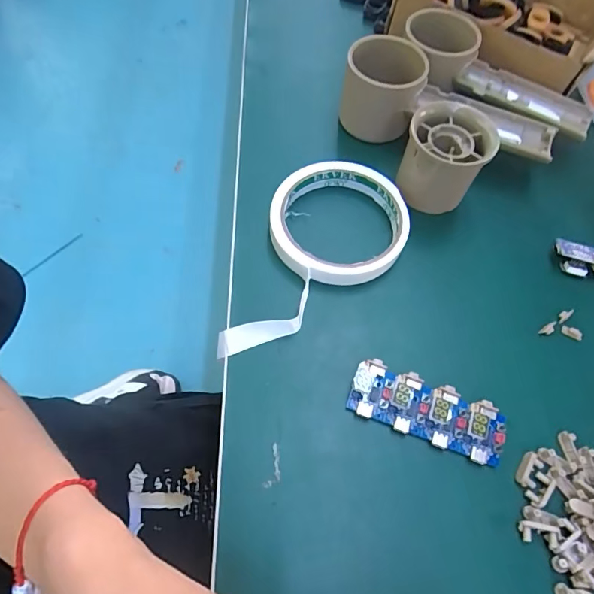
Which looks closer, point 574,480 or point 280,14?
point 574,480

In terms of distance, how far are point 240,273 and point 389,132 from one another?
0.16m

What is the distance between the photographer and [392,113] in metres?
0.32

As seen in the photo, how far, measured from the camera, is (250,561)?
0.21 meters

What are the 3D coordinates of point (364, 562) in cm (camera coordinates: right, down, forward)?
(3.3, 13.1, 21.6)

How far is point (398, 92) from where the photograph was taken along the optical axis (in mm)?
302

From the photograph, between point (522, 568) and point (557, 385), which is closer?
point (522, 568)

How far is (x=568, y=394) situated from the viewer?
0.26 metres

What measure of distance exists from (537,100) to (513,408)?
0.803 feet

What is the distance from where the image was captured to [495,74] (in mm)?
349

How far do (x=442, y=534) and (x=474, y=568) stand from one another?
2.0cm

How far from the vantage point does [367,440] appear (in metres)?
0.24

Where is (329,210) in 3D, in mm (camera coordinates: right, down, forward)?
(25, -66, 333)

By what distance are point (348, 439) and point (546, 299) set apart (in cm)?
16.2

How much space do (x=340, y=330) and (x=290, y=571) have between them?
12.9 centimetres

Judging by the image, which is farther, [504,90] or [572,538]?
[504,90]

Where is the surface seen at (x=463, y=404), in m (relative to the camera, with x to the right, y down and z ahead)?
(0.095, 0.062, 0.251)

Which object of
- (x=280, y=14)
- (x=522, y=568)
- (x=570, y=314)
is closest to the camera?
(x=522, y=568)

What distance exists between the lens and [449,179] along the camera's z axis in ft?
1.00

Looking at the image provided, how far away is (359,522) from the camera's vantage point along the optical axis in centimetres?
22.5

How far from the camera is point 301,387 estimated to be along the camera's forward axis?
0.25m

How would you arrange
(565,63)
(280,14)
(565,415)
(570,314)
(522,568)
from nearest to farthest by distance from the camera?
1. (522,568)
2. (565,415)
3. (570,314)
4. (565,63)
5. (280,14)

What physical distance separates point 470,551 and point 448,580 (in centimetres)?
1.8
